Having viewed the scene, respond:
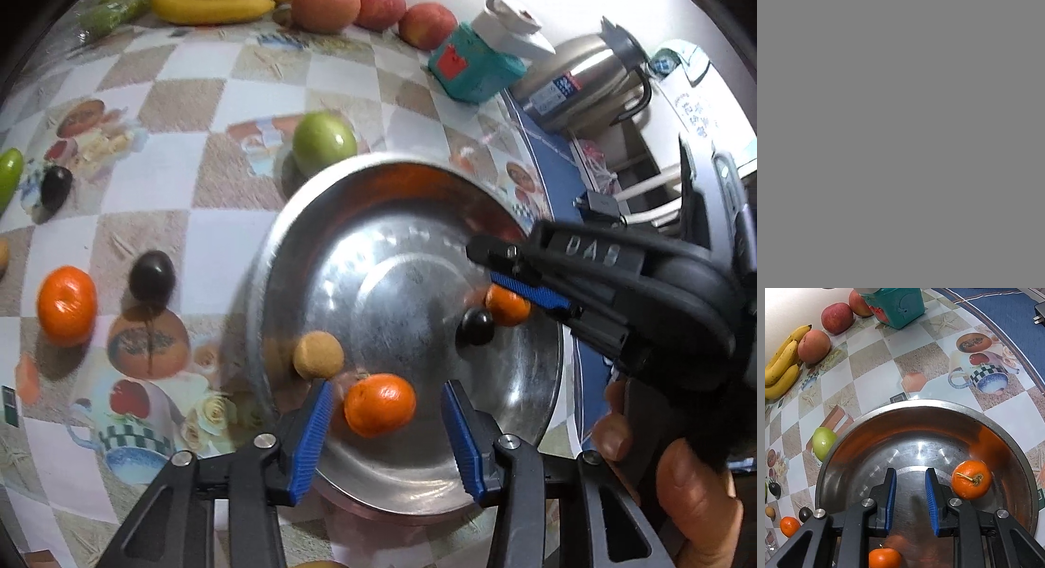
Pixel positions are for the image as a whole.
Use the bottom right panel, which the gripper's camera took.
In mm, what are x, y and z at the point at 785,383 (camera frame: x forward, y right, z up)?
(274, -275, 104)

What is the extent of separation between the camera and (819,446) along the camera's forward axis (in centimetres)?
17.2

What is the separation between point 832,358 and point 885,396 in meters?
0.161

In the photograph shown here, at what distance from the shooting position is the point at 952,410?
0.445 ft

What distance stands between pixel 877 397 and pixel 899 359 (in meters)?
0.064

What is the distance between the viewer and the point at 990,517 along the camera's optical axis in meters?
0.064

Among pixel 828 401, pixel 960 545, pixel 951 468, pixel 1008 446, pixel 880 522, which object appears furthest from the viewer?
pixel 828 401

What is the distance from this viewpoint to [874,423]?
0.163 m

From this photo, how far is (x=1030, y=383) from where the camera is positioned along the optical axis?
14.6 cm

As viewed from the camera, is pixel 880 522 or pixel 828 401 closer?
pixel 880 522

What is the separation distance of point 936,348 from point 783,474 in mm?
351

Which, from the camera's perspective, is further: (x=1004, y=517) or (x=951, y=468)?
(x=951, y=468)

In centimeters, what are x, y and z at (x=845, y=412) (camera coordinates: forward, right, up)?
(21.4, -8.6, 2.3)

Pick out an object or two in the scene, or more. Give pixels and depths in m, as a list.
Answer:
- steel bowl [884, 415]: 0.158 m
- stemmed mandarin [972, 483]: 0.116 m
- teal box [899, 306]: 0.190 m
- green apple [824, 442]: 0.172 m

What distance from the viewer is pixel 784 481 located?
0.750 feet

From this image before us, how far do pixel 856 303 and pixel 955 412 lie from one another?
301 mm

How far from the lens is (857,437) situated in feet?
0.549

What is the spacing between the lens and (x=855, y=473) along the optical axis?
0.180 meters
